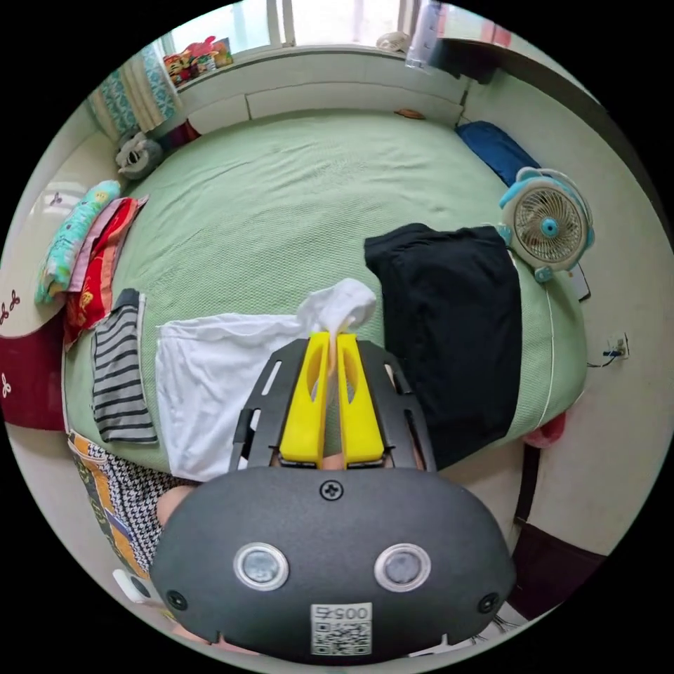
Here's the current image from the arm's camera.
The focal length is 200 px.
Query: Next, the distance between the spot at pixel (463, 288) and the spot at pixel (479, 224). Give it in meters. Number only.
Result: 0.37
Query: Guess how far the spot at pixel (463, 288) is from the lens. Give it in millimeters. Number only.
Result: 241
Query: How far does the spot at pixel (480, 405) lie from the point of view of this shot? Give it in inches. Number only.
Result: 9
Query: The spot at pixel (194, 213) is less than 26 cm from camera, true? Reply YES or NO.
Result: NO
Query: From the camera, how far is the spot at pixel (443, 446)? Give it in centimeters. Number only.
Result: 22
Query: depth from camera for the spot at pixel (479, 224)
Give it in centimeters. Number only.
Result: 41
